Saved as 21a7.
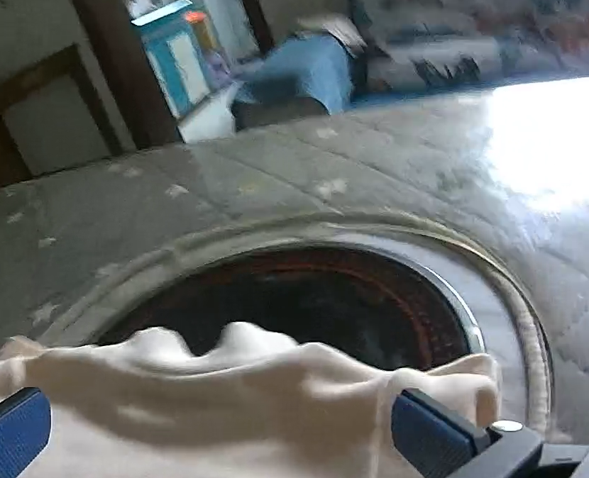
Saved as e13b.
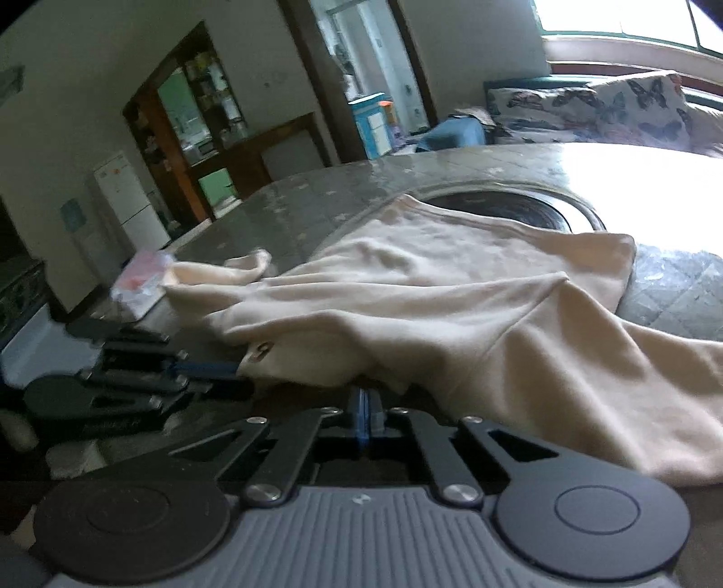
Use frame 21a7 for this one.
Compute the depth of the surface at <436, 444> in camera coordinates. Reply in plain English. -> The range from the camera to the surface at <436, 444> is 4.5 inches.
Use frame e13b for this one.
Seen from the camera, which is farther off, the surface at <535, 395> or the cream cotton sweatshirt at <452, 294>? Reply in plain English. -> Seen from the camera, of the surface at <535, 395> and the cream cotton sweatshirt at <452, 294> the further one is the cream cotton sweatshirt at <452, 294>.
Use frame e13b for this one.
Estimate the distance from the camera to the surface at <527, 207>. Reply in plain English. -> The distance between the camera and the surface at <527, 207> comes out to 12.5 inches.
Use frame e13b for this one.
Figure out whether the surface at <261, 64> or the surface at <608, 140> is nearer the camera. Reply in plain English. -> Of the surface at <608, 140> and the surface at <261, 64>, the camera is closer to the surface at <608, 140>.
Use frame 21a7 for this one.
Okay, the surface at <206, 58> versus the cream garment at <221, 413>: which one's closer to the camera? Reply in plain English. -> The surface at <206, 58> and the cream garment at <221, 413> differ in depth, and the closer of them is the cream garment at <221, 413>.
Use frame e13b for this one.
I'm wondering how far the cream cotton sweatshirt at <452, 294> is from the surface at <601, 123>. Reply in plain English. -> The distance of the surface at <601, 123> from the cream cotton sweatshirt at <452, 294> is about 68.0 inches.
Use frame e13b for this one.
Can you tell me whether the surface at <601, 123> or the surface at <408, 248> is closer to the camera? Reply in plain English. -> Of the two, the surface at <601, 123> and the surface at <408, 248>, the one nearest the camera is the surface at <408, 248>.
